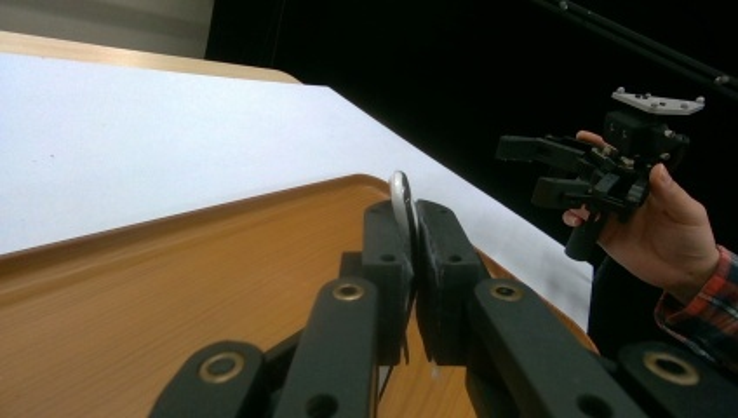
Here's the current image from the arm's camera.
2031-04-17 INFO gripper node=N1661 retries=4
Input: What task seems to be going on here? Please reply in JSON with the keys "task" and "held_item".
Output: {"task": "holding a thin object over a tray with a gripper", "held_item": "thin, shiny silver object"}
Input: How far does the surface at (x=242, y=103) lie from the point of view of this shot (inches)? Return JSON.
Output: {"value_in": 16.9}
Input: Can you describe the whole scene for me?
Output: A dark gripper in the foreground pinches a thin, shiny silver object above a brown tray on a white surface. On the right, a person's hand holds another black gripper device with a light-coloured plate on top. The background behind the table is mostly black.
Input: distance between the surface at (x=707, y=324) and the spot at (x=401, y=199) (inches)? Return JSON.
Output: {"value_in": 15.1}
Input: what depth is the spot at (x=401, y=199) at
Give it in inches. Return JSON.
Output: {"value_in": 3.9}
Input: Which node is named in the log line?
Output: N1661
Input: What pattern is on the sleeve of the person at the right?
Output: A plaid check
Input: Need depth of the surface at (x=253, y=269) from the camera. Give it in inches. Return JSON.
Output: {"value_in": 9.0}
